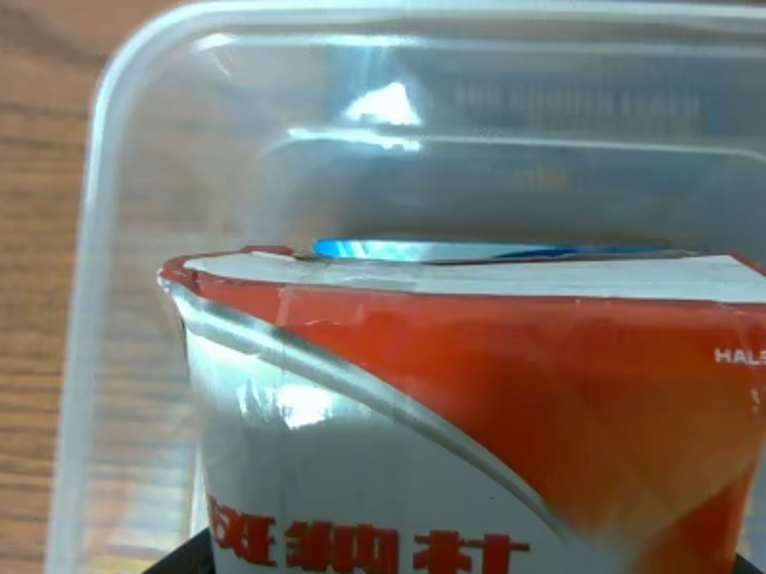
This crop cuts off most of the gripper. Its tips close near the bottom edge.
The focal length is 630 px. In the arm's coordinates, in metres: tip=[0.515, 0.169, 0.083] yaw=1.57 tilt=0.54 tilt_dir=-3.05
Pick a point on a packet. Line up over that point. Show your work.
Packet: at (486, 423)
Where the gripper would land: (455, 563)
Offset right in the picture ≈ 0.005 m
Offset up in the picture ≈ 0.023 m
Picture right, in the arm's axes = (cos(yaw), sin(yaw)) = (cos(1.57), sin(1.57)) = (0.001, 1.000)
Picture up, in the arm's axes = (-sin(yaw), cos(yaw)) = (-1.000, 0.001)
Move = offset right × picture right + offset up × picture up = 0.005 × (0.001, 1.000) + 0.023 × (-1.000, 0.001) = (-0.023, 0.005) m
Goal = tip + move = (0.515, 0.169) + (-0.023, 0.005) = (0.492, 0.174) m
Distance to move = √((-0.023)² + 0.005²) = 0.024 m
Already lined up (within 0.02 m)? 0.024 ≥ 0.02, so no
